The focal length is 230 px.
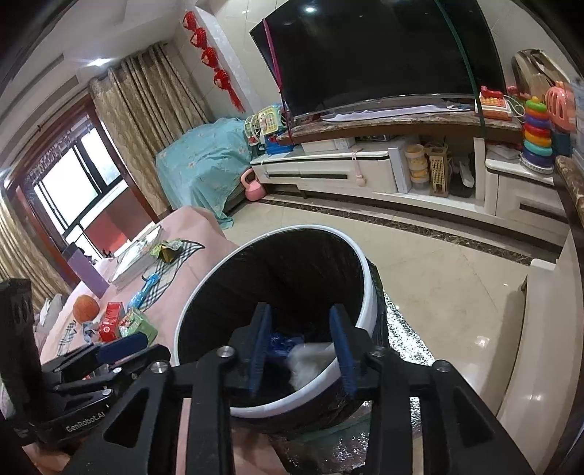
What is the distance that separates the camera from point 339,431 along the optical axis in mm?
281

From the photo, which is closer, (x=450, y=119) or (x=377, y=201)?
(x=450, y=119)

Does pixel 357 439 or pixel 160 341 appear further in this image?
pixel 357 439

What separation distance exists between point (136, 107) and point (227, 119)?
117.6cm

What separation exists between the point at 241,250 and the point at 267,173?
4.618 feet

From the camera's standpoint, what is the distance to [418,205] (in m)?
0.847

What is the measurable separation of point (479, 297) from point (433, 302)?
0.163 m

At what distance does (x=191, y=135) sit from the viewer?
6.035 feet

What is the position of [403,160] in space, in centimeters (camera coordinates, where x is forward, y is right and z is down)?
(80.4, 43.9, -37.3)

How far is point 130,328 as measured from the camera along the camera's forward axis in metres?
0.241

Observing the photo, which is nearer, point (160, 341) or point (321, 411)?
point (321, 411)

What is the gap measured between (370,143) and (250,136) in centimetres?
100.8

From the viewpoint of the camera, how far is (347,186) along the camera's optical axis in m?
1.090

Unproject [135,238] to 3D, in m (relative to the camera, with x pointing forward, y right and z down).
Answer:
(3.209, -2.832, -0.227)

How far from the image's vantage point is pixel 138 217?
315.1 cm

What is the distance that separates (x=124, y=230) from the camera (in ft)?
9.962

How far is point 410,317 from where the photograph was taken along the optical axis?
23.89 inches

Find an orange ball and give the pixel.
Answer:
(85, 307)
